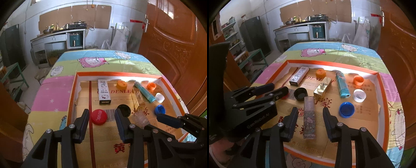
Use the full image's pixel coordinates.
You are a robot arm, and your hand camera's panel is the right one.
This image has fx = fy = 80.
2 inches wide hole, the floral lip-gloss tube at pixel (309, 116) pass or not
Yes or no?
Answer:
Yes.
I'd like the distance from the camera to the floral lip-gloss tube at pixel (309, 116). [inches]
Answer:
5.1
